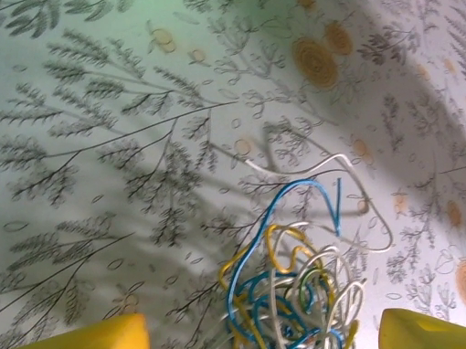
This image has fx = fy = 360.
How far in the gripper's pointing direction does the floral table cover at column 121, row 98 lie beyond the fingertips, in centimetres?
The floral table cover at column 121, row 98 is 9.5 cm ahead.
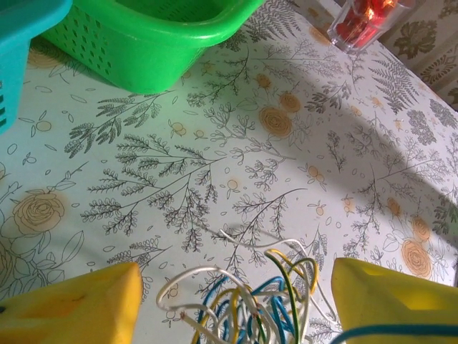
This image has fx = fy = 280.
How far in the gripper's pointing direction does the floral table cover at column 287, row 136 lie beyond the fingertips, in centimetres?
The floral table cover at column 287, row 136 is 21.0 cm ahead.
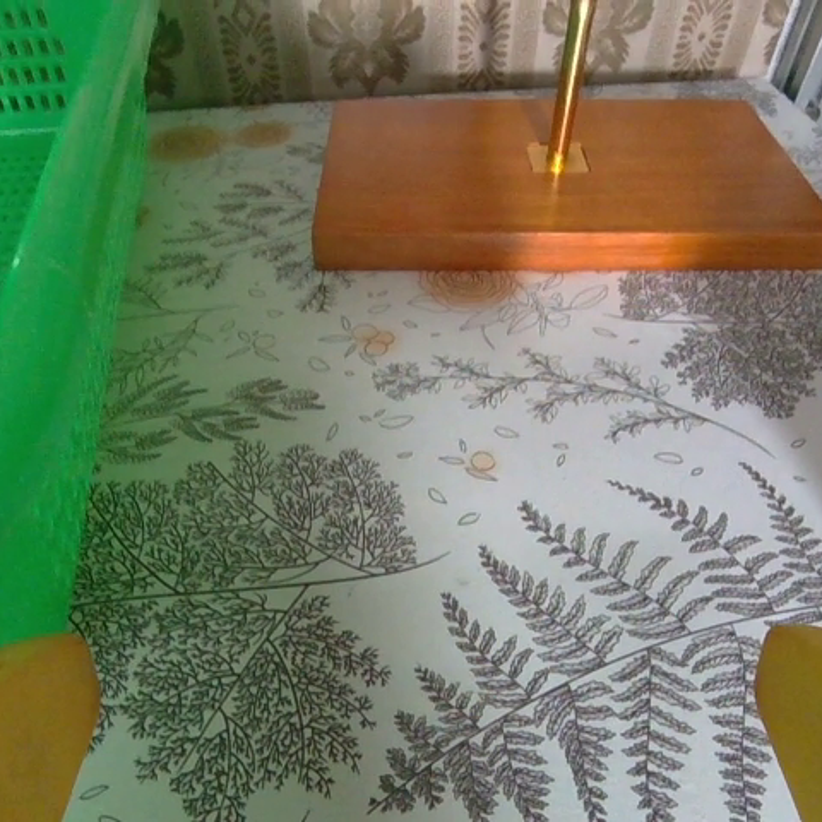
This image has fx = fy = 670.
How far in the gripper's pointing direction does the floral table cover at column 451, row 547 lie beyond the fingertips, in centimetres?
The floral table cover at column 451, row 547 is 8.6 cm ahead.
